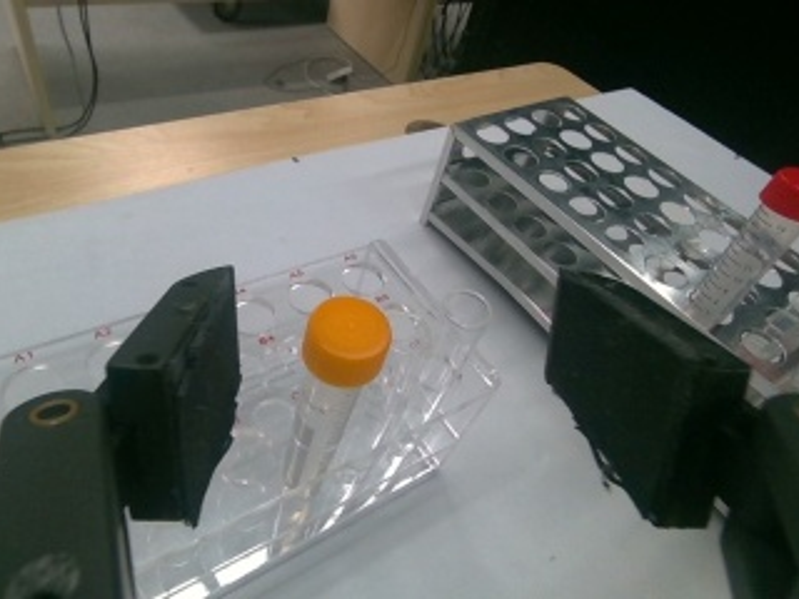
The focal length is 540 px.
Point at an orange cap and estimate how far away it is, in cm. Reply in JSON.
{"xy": [348, 328], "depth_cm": 13.0}
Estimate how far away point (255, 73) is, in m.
1.891
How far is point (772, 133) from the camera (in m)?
0.870
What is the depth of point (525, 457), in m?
0.254
